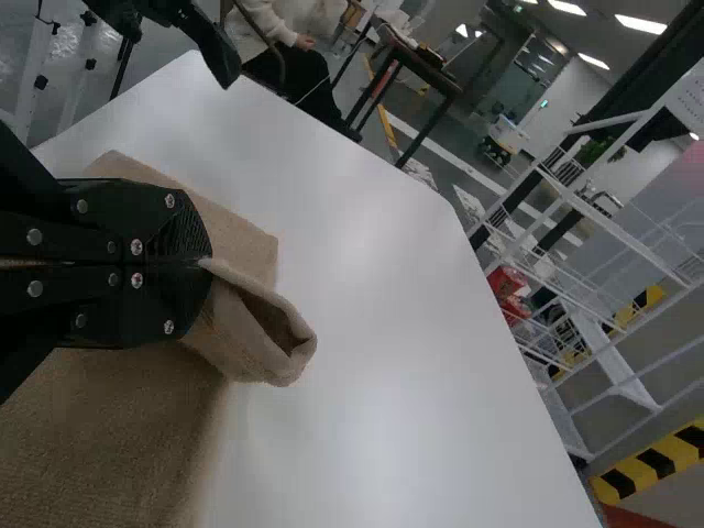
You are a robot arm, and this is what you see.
[request] What's the depth to the spot at pixel (376, 164)?
1) 48 cm
2) 87 cm
[reply] 2
[request] Depth difference? the spot at pixel (583, 254) vs. the spot at pixel (565, 429).
1) 87 cm
2) 31 cm
3) 52 cm
4) 145 cm
[reply] 3
[request] What's the range from the camera to the spot at pixel (521, 366)?
1) 27 cm
2) 57 cm
3) 123 cm
4) 265 cm
[reply] 2
[request] Distance of the spot at pixel (46, 448) from camera < 10 cm?
1) Yes
2) No
[reply] 2
[request] Relative to the camera, is the spot at pixel (591, 427) nearer than the spot at pixel (448, 321)?
1) No
2) Yes
[reply] 1
